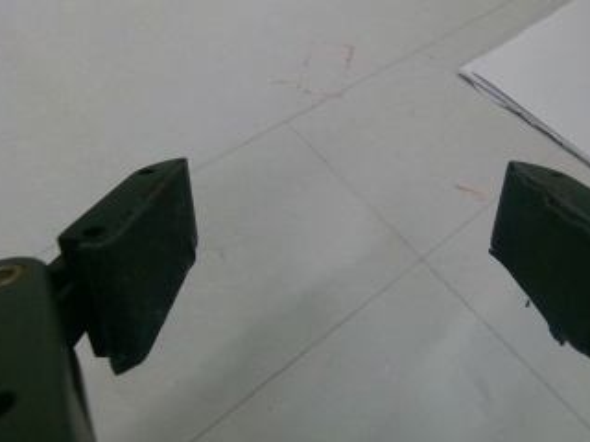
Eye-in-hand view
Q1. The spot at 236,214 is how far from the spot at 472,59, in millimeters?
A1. 157 mm

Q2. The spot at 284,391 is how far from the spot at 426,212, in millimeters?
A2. 90 mm

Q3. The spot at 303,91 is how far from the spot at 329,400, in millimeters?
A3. 146 mm

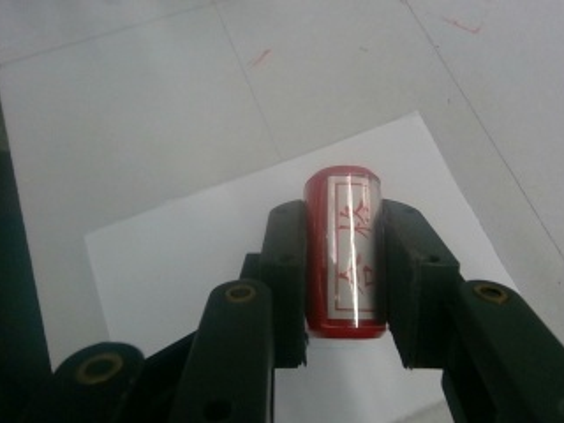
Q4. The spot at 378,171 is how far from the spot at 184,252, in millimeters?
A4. 86 mm

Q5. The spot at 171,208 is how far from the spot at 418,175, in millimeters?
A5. 104 mm

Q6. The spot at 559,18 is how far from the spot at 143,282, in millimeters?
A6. 234 mm

